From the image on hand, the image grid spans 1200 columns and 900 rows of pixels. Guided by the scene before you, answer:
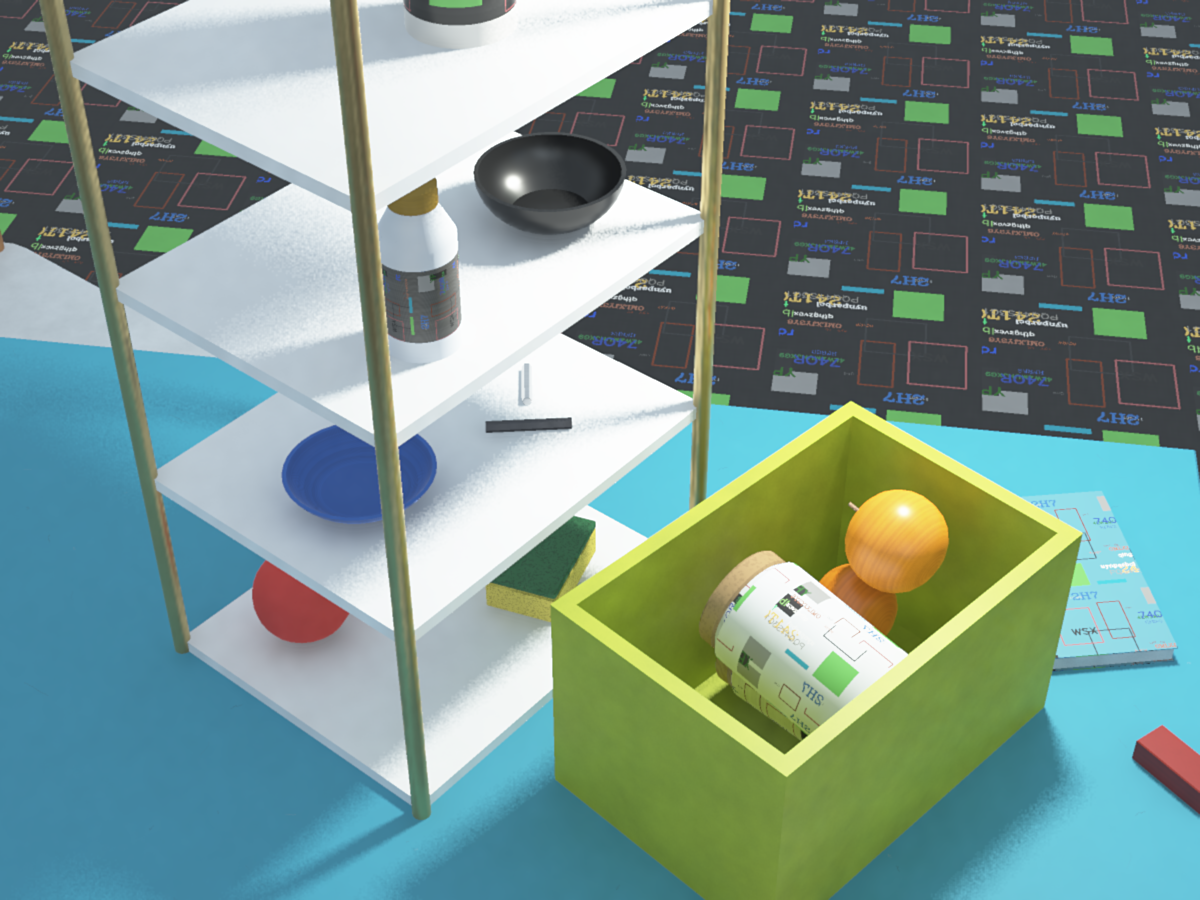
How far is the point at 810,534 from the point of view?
1.378 meters

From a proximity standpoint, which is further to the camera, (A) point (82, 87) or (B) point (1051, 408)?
(A) point (82, 87)

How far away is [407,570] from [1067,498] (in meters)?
0.624

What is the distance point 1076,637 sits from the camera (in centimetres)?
138.4

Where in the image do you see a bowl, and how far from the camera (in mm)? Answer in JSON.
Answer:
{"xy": [349, 475], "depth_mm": 1283}

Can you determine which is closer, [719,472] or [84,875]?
[84,875]

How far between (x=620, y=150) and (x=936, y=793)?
2073mm

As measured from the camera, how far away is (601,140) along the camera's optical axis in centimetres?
322.2

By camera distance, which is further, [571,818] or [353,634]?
[353,634]

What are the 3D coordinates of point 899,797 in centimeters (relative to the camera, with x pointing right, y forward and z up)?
(19.7, 122.6, -22.9)

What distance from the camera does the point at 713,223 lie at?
4.085 ft

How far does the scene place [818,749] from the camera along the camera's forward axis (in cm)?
109.6

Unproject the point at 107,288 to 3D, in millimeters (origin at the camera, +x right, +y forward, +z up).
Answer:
(-313, 1182, 103)

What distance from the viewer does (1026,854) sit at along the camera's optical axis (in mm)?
1248

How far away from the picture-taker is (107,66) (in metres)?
1.077

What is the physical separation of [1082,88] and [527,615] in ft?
7.548

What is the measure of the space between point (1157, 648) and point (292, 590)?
0.636 meters

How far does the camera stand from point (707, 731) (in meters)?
1.121
